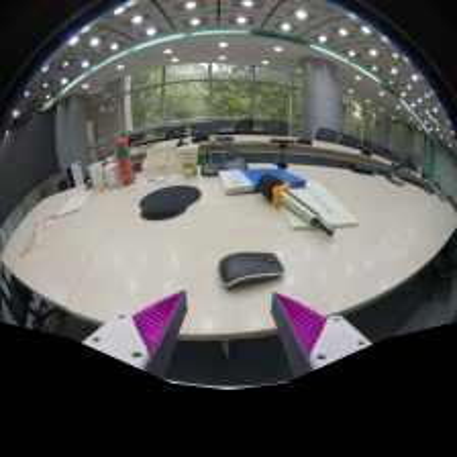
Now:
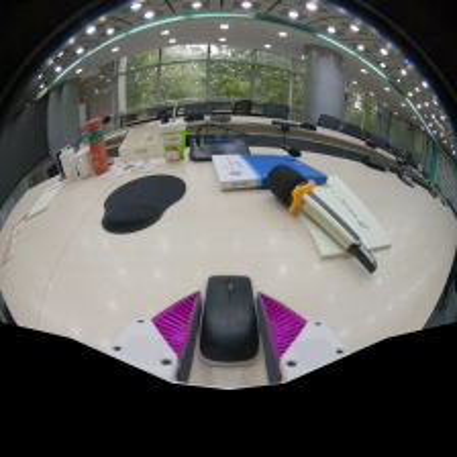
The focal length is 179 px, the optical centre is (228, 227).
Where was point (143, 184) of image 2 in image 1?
[168, 191]
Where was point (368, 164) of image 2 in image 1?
[355, 170]
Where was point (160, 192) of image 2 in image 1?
[182, 196]
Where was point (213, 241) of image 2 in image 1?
[221, 222]
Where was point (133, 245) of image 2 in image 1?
[168, 226]
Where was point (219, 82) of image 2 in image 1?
[221, 100]
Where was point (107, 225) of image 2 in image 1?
[146, 215]
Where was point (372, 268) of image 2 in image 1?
[330, 233]
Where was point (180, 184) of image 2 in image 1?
[196, 191]
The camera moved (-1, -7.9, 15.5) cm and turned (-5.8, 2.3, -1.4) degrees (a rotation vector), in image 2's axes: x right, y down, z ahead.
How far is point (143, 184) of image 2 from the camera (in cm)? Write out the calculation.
In image 1: (168, 191)
Lens distortion: too large to triangulate
Depth ≈ 41.9 cm
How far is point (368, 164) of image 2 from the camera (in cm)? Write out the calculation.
In image 1: (355, 170)
Lens distortion: too large to triangulate
Depth ≈ 74.8 cm
